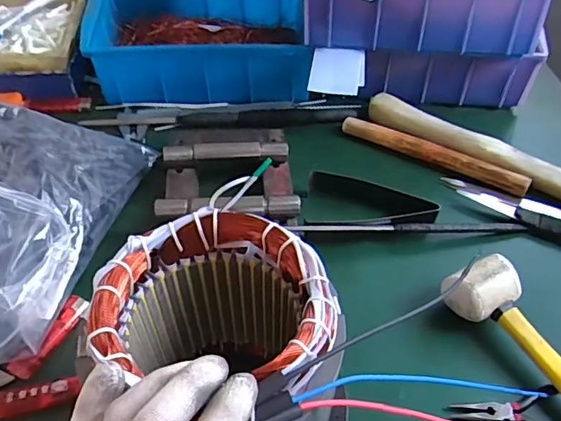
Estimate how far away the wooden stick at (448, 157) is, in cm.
62.1
